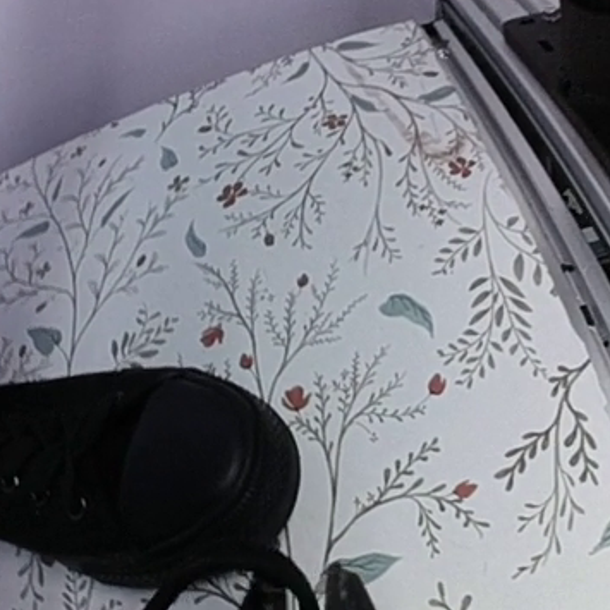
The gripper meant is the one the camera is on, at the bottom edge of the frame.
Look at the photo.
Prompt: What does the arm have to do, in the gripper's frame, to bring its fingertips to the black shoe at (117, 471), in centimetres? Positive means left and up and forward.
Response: [6.5, -4.6, 8.0]

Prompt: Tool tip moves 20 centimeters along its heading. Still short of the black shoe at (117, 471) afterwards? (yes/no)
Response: no

